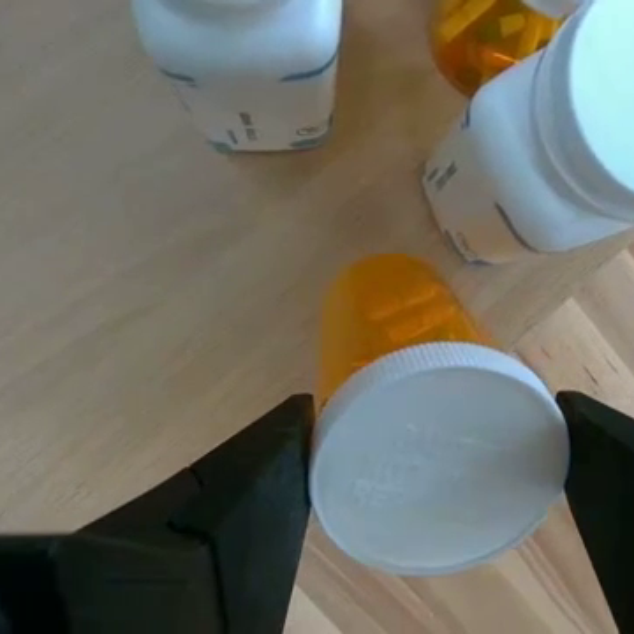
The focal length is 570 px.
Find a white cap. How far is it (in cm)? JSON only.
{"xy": [442, 446], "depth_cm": 9.2}
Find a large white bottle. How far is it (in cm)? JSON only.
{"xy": [243, 51], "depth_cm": 9.9}
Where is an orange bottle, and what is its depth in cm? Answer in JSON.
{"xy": [490, 32], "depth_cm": 15.5}
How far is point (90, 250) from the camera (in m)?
0.158
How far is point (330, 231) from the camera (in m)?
0.166
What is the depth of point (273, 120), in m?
0.130
